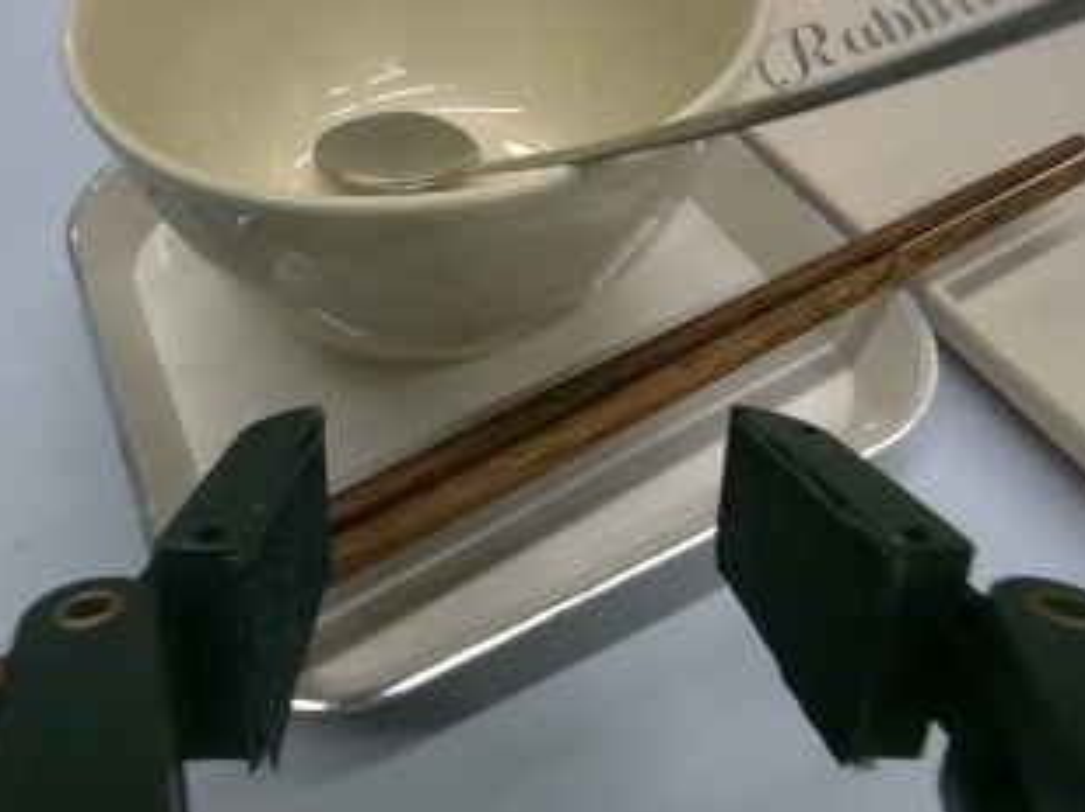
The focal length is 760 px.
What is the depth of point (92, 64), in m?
0.124
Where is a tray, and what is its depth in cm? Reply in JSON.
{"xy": [208, 369], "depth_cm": 16.7}
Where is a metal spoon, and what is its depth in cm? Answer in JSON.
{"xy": [390, 152], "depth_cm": 17.2}
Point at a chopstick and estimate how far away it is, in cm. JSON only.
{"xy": [400, 505], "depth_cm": 13.1}
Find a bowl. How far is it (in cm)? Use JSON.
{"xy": [425, 274], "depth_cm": 11.1}
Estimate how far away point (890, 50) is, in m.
0.214
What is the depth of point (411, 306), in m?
0.121
